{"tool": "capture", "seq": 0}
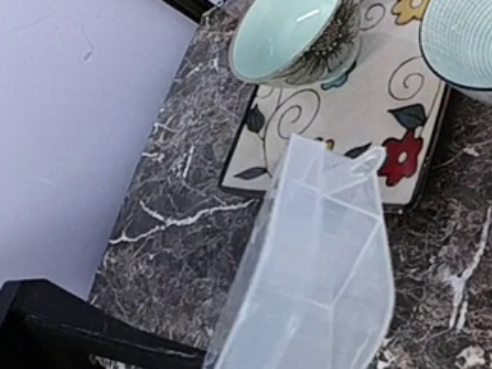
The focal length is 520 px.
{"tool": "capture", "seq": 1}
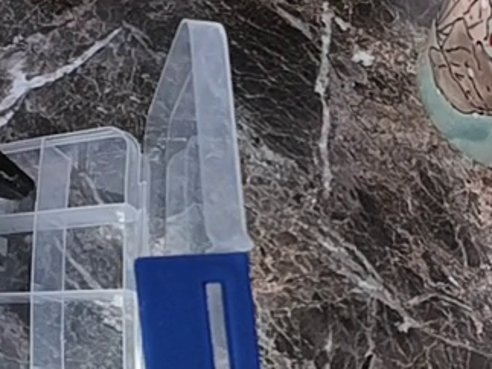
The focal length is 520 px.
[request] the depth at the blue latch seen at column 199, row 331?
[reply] approximately 0.079 metres
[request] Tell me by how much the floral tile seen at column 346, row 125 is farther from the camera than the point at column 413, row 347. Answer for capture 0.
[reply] approximately 0.109 metres
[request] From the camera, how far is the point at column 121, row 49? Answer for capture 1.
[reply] approximately 0.202 metres
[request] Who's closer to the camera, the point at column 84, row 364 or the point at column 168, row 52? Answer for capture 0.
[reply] the point at column 84, row 364
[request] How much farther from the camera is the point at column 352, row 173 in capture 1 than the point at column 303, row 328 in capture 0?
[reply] 0.117 metres
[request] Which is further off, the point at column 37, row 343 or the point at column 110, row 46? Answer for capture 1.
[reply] the point at column 110, row 46
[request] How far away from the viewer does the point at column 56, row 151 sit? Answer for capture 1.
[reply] approximately 0.183 metres
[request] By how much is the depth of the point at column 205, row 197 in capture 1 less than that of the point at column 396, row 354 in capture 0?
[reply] 0.179 metres
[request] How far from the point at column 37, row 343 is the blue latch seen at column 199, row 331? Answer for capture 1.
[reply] approximately 0.108 metres
